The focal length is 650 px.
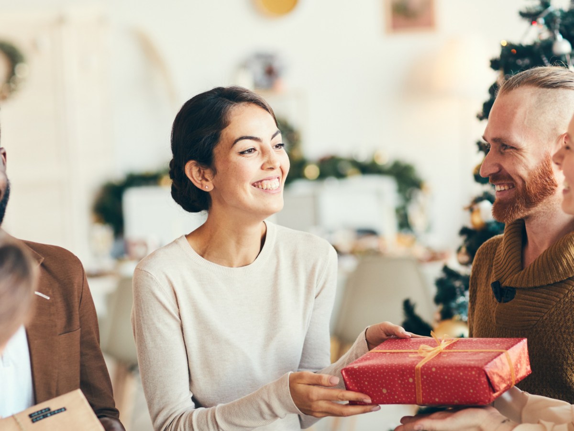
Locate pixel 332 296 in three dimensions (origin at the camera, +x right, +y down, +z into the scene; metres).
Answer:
(0.13, 0.23, 1.82)

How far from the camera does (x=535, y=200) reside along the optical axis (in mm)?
1559

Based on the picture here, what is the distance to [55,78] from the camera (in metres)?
6.75

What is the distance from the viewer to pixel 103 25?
268 inches

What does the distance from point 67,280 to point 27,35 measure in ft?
19.7

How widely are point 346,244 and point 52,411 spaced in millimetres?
3525

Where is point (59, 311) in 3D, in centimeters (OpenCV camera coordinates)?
(-52, 22, 149)

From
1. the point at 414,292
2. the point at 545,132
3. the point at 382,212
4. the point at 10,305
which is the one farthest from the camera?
the point at 382,212

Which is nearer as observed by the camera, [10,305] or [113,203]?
[10,305]

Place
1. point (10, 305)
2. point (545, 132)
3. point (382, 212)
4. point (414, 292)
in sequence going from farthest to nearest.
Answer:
point (382, 212)
point (414, 292)
point (545, 132)
point (10, 305)

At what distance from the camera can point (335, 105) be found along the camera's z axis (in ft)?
23.2

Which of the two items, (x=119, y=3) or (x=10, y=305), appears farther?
(x=119, y=3)

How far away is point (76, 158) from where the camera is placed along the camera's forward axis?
267 inches

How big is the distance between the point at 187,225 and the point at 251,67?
2.19 m

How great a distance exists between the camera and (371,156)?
6738mm

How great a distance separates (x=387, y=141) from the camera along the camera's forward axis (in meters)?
6.97

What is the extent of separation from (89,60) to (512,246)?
19.8 feet

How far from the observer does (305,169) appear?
639cm

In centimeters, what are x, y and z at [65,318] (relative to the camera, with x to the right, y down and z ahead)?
(-51, 24, 150)

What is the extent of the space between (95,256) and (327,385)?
14.0ft

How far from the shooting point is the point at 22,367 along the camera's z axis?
144cm

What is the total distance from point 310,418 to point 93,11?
6055 millimetres

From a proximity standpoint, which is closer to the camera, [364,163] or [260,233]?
[260,233]
